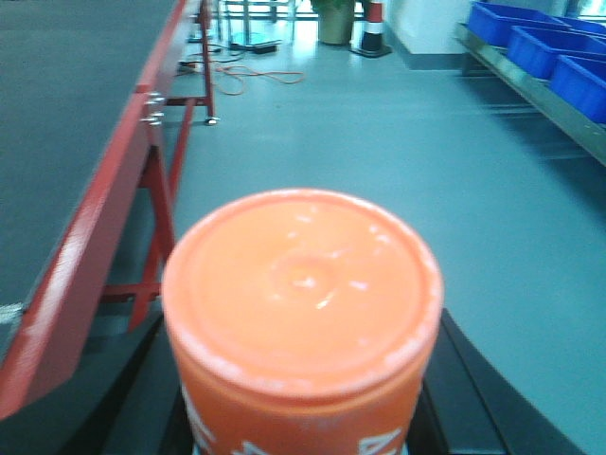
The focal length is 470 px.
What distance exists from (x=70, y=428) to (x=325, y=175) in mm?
1962

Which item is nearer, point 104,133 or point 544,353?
point 104,133

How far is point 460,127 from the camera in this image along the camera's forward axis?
2372mm

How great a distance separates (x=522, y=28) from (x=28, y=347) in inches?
96.83

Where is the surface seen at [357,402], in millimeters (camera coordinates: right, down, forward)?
(10, 31, 75)

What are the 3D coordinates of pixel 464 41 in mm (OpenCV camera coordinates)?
(952, -921, 2613)

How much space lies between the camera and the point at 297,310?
8.4 cm

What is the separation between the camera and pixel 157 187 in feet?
3.63

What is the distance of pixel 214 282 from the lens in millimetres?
89

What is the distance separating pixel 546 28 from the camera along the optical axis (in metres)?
2.34

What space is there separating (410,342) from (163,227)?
1.17m

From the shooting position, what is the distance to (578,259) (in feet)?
5.44

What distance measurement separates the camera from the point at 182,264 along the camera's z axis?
0.301 ft

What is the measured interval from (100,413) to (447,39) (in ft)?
10.20

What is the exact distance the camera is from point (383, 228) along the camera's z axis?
0.10 metres

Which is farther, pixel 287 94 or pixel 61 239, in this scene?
pixel 287 94

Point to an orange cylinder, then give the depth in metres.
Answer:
(303,285), 0.089 metres

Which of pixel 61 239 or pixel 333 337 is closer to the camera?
pixel 333 337
